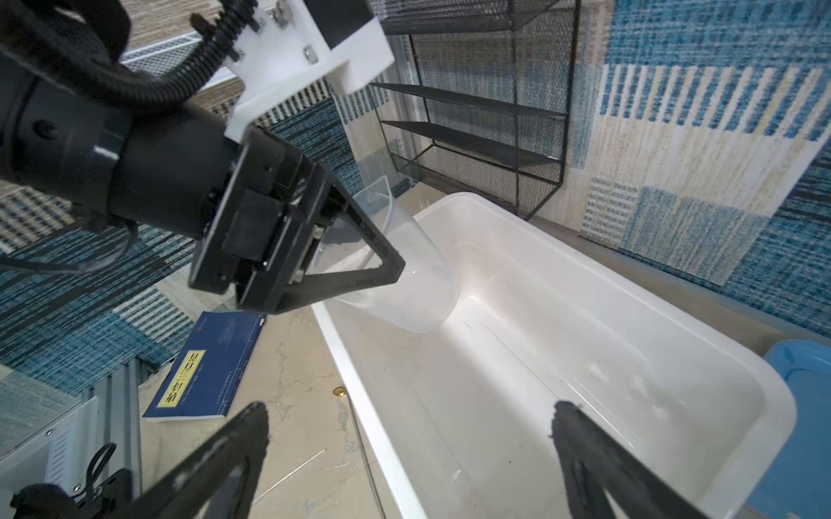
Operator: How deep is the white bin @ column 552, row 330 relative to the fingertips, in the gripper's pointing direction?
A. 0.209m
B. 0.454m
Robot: A.
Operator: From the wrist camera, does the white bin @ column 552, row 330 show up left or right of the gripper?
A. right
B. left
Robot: A.
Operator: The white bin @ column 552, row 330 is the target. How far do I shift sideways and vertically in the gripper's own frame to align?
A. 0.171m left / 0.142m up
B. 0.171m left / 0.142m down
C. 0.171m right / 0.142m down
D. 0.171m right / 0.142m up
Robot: C.
